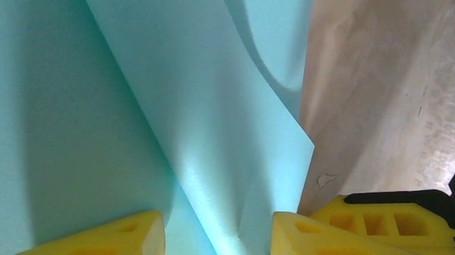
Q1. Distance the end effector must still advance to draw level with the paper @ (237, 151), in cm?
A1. 1.0cm.

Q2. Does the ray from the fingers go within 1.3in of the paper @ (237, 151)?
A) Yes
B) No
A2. A) Yes

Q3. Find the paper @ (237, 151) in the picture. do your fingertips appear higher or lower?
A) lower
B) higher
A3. A) lower

